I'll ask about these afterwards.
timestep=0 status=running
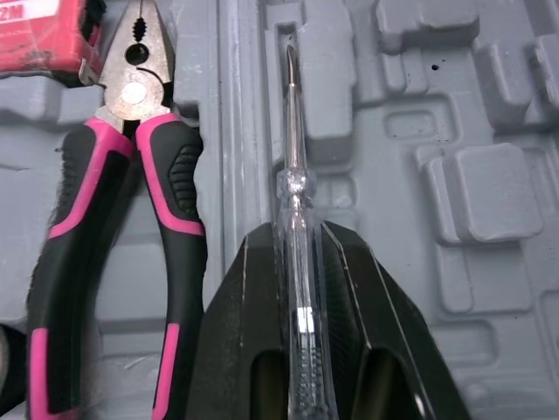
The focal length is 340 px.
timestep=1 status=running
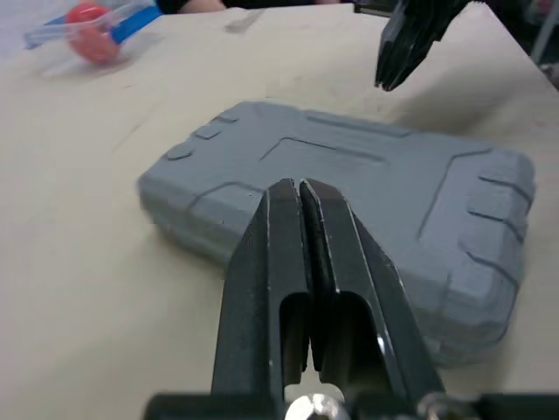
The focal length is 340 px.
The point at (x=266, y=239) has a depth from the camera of 0.066 m.
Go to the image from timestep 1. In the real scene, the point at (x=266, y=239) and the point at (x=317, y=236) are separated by 0.010 m, point to point.
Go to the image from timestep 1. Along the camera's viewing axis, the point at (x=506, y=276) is 0.125 m out.
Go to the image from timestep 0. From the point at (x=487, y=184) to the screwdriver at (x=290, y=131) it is 0.064 m.
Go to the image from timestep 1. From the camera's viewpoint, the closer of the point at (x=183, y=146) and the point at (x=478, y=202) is the point at (x=478, y=202).
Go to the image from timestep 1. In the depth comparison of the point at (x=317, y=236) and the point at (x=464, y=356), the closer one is the point at (x=317, y=236).
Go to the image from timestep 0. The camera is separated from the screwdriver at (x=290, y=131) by 0.113 m.
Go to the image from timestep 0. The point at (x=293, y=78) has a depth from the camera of 0.118 m.
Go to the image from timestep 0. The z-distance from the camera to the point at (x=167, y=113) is 0.119 m.
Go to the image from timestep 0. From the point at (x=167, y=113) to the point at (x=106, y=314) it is 0.072 m.
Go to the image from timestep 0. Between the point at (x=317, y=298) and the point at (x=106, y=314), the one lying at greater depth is the point at (x=106, y=314).
